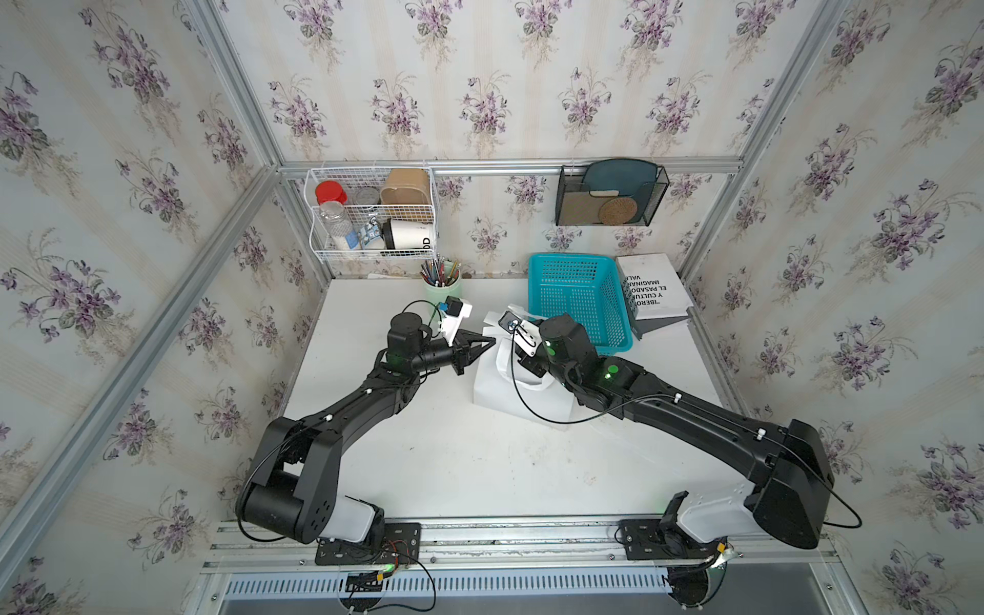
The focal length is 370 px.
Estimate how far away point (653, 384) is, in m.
0.528
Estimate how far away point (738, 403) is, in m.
0.997
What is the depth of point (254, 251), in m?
0.907
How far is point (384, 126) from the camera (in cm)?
91.6
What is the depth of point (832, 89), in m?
0.749
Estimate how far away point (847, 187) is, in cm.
72.5
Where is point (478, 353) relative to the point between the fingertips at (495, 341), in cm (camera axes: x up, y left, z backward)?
-2.4, 3.4, 1.7
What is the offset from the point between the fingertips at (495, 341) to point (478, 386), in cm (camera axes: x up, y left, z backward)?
-11.0, 3.8, -6.4
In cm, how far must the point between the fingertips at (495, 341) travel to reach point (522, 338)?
17.3
